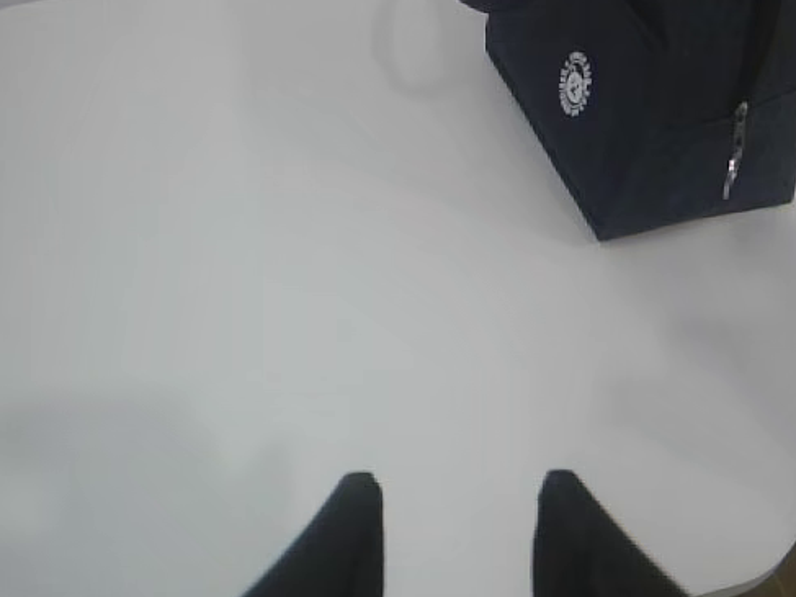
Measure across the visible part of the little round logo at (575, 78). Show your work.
Real span: about 3.4 cm
Edge pixels: (575, 51), (575, 115)
Apparent span = 115 - 51 = 64 px
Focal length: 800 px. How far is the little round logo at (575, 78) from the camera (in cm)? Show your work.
Depth = focal length * real span / apparent span = 800 * 3.4 / 64 = 42.5 cm
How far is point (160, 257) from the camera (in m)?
0.484
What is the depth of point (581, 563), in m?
0.090
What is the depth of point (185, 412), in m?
0.416
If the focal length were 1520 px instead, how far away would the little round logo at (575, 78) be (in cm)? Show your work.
Depth = focal length * real span / apparent span = 1520 * 3.4 / 64 = 80.8 cm
